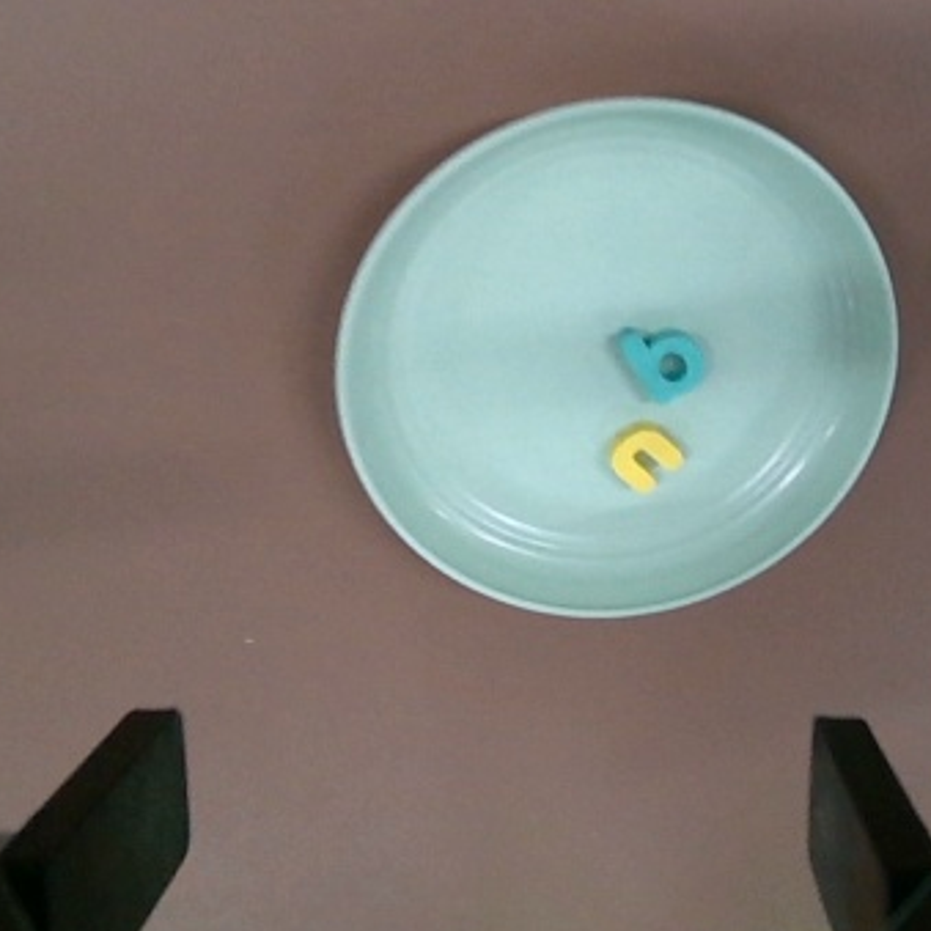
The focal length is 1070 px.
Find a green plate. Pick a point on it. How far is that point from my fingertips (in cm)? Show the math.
Where the fingertips would meet: at (508, 740), depth ~ 16.4 cm
Green plate: at (591, 223), depth ~ 37.0 cm
Forward = object depth - fingertip depth = 37.0 - 16.4 = 20.6 cm
Right of the fingertips ~ 1.6 cm
Down from the fingertips ~ -10.5 cm
Total distance = sqrt(forward**2 + right**2 + down**2) = sqrt(20.6**2 + 1.6**2 + (-10.5)**2) = 23.2 cm
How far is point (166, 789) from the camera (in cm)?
14.4
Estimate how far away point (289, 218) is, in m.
0.364
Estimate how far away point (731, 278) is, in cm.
38.4
